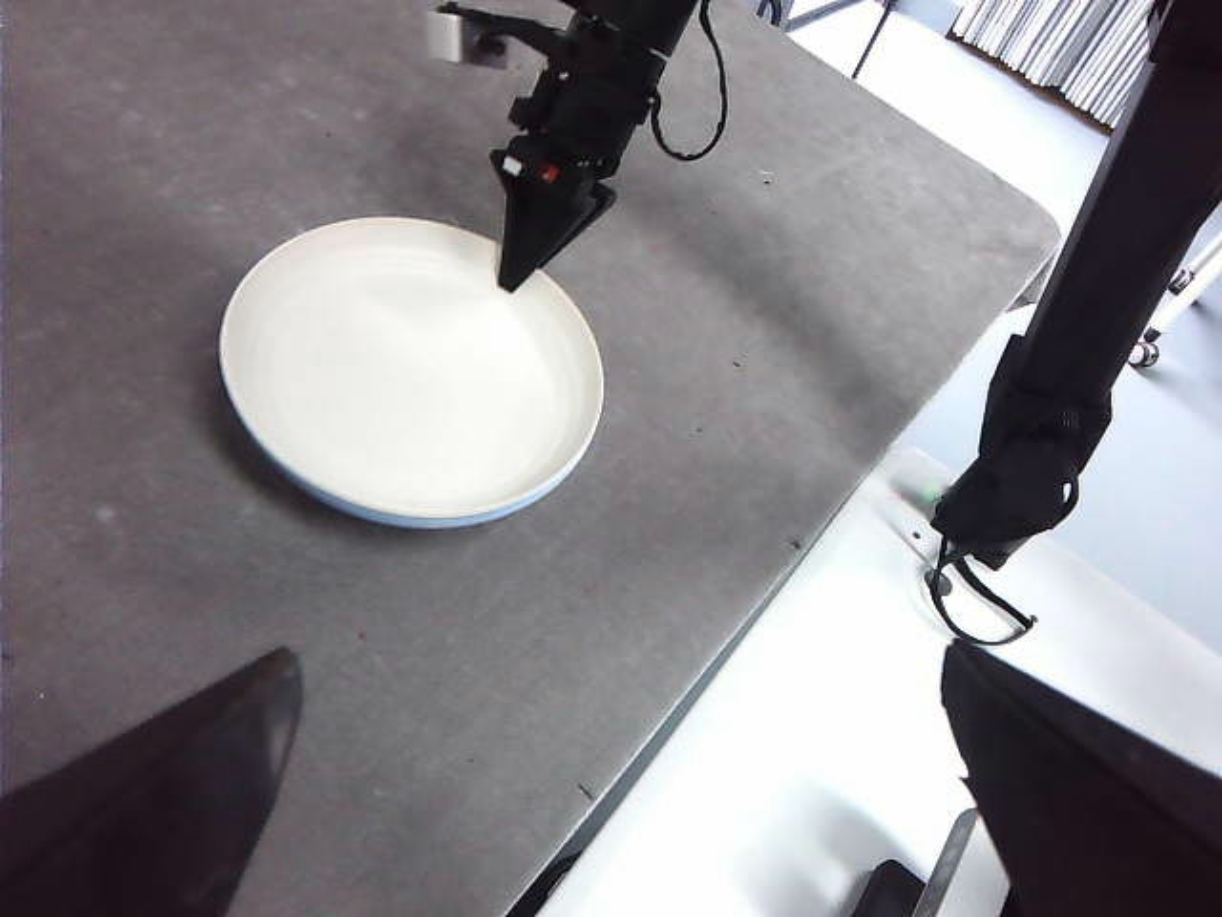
In reality, the white plate at (422, 396) is 21.9 cm wide.
